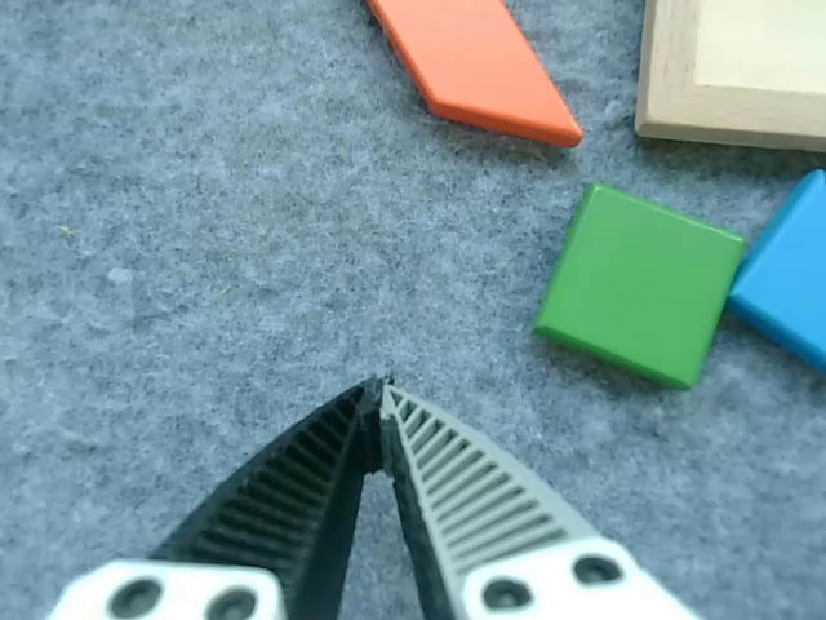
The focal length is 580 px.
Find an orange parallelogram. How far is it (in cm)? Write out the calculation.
Pixel: (470, 58)
Edge pixels: (425, 101), (525, 40)
Apparent size = √((525 - 425)² + (101 - 40)²) = 117 px
Real size ≈ 2.6 cm
Distance = focal length · real size / apparent size = 580 · 2.6 / 117 = 12.9 cm
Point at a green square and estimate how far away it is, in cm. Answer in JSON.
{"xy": [639, 284], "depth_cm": 12.4}
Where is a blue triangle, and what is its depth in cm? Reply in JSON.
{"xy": [787, 291], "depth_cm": 12.3}
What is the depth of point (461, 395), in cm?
13.4
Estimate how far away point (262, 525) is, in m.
0.09
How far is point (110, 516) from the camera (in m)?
0.14
